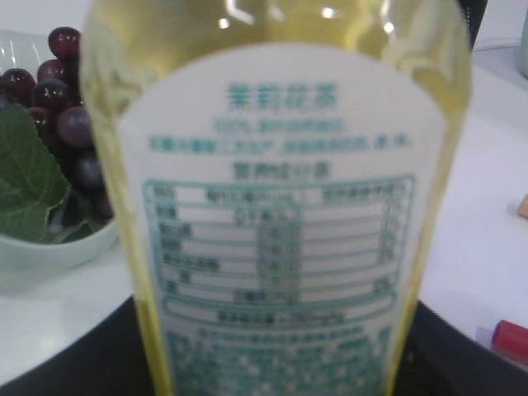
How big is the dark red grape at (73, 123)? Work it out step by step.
Actual size ≈ 1.8 cm
Endpoints: (72, 106), (76, 147)
Size in pixels = √((76 - 72)² + (147 - 106)²) = 41 px
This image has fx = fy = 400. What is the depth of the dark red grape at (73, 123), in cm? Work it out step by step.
Depth = focal length · actual size / size in pixels = 400 · 1.8 / 41 = 17.6 cm
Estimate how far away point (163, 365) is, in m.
0.074
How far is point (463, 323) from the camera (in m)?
0.173
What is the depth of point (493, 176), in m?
0.258
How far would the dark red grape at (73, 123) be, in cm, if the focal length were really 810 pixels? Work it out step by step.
Depth = focal length · actual size / size in pixels = 810 · 1.8 / 41 = 35.6 cm
